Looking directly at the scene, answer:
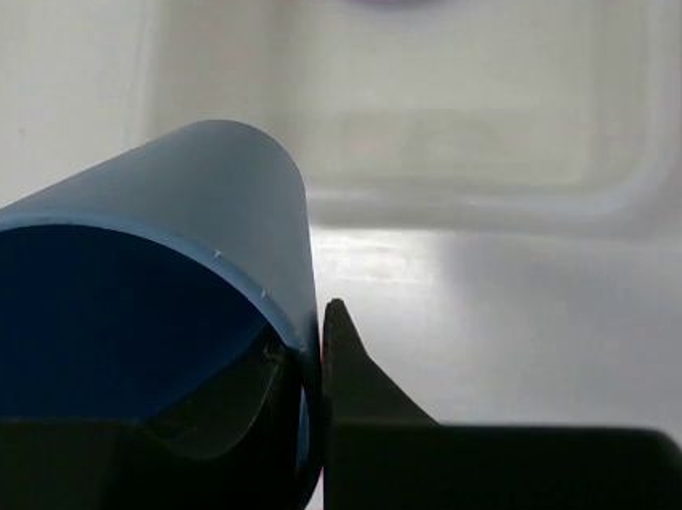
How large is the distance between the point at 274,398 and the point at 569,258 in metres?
0.37

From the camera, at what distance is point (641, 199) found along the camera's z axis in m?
0.40

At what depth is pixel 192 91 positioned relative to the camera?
1.485ft

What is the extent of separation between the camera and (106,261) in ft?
0.60

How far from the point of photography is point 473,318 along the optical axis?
44.0cm

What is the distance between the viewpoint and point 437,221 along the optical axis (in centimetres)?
45.0

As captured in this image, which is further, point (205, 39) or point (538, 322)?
point (205, 39)

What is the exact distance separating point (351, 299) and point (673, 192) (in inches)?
9.01

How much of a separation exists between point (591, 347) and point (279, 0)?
1.144 ft

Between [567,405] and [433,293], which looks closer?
[567,405]

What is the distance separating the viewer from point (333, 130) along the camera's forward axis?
47.7 centimetres

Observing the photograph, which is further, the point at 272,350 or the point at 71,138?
the point at 71,138

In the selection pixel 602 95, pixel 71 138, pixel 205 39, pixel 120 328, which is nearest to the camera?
pixel 120 328

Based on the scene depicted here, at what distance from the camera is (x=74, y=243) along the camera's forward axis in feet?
0.56

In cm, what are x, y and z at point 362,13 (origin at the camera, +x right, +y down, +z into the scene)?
(1.6, -18.4, 47.1)

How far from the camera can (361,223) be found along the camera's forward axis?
0.47 meters

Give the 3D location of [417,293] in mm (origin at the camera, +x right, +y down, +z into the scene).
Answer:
(55, 27, 454)

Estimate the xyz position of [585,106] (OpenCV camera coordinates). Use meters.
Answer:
(0.163, -0.100, 0.415)

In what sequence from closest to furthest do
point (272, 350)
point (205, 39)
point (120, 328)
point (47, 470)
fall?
point (47, 470) < point (272, 350) < point (120, 328) < point (205, 39)

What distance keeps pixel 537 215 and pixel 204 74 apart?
0.26 meters

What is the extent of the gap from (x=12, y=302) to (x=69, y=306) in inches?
0.81

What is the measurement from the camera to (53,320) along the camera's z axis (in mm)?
162

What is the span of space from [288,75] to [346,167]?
0.09 metres
